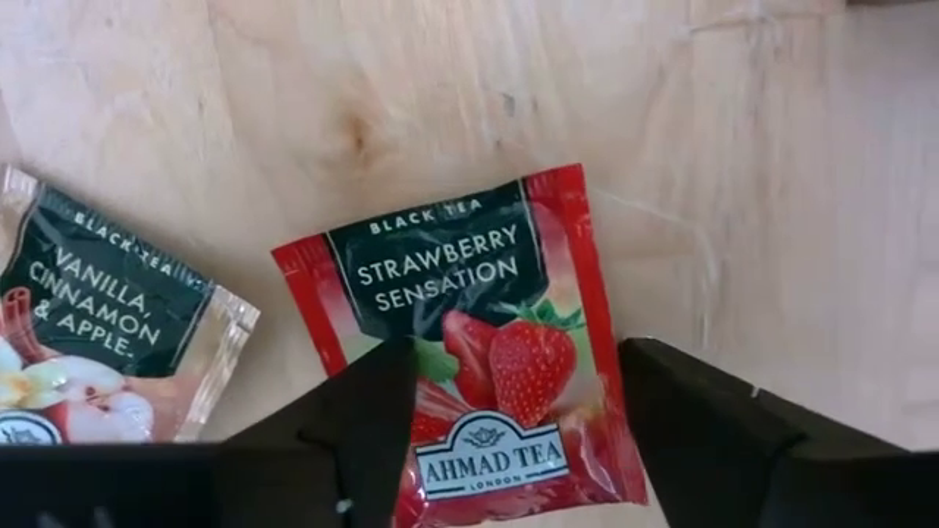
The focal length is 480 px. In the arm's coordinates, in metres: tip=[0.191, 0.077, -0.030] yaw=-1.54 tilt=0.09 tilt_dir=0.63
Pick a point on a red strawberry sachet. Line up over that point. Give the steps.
Red strawberry sachet: at (470, 323)
Going straight down, the gripper lands at: (517, 346)
Error right in the image ≈ -0.011 m
Error up in the image ≈ 0.012 m
Image right, in the arm's axes = (cos(yaw), sin(yaw)) = (cos(-1.54), sin(-1.54)) = (0.031, -1.000)
Image up, in the arm's axes = (-sin(yaw), cos(yaw)) = (1.000, 0.031)
Move = error right · image right + error up · image up = -0.011 · (0.031, -1.000) + 0.012 · (1.000, 0.031) = (0.012, 0.011) m
New position = tip + move = (0.191, 0.077) + (0.012, 0.011) = (0.203, 0.088) m
Length of the move = √(0.012² + 0.011²) = 0.016 m
Lined up to begin with (within 0.02 m)? 0.016 < 0.02, so yes
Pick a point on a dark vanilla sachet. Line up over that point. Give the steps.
Dark vanilla sachet: at (103, 330)
Going straight down, the gripper lands at: (517, 346)
Error right in the image ≈ -0.082 m
Error up in the image ≈ 0.011 m
Image right, in the arm's axes = (cos(yaw), sin(yaw)) = (cos(-1.54), sin(-1.54)) = (0.031, -1.000)
Image up, in the arm's axes = (-sin(yaw), cos(yaw)) = (1.000, 0.031)
Move = error right · image right + error up · image up = -0.082 · (0.031, -1.000) + 0.011 · (1.000, 0.031) = (0.008, 0.082) m
New position = tip + move = (0.191, 0.077) + (0.008, 0.082) = (0.199, 0.159) m
Length of the move = √(0.008² + 0.082²) = 0.082 m
Lined up to begin with (within 0.02 m)? 0.082 ≥ 0.02, so no
